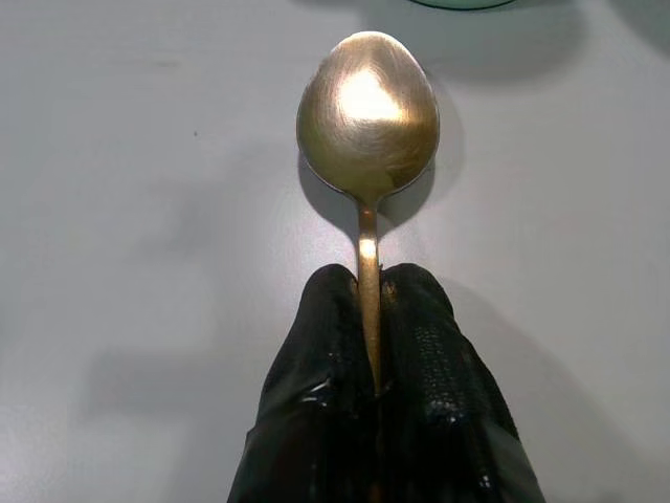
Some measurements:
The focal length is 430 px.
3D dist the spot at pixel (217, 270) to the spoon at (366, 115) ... 0.059 meters
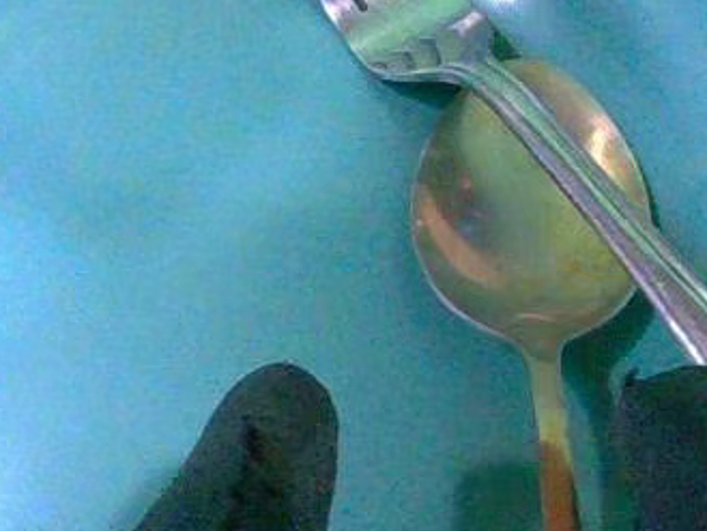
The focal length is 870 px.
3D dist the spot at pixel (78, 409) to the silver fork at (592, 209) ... 0.080 meters
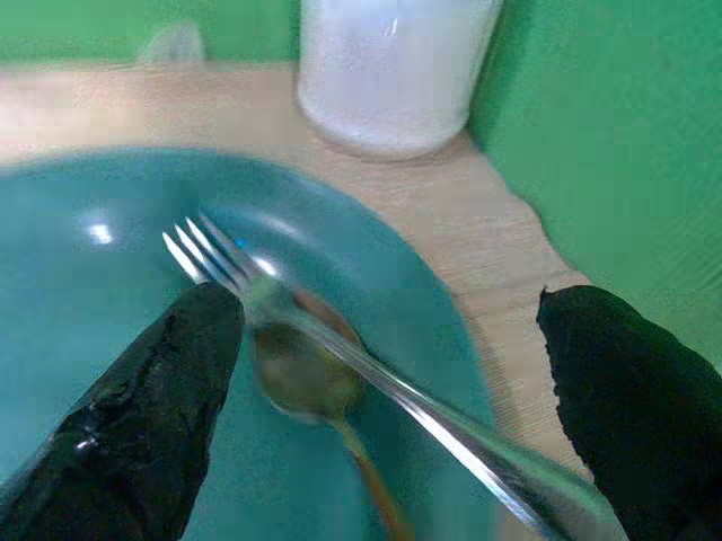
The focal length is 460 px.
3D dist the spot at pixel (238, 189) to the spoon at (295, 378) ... 0.085 meters
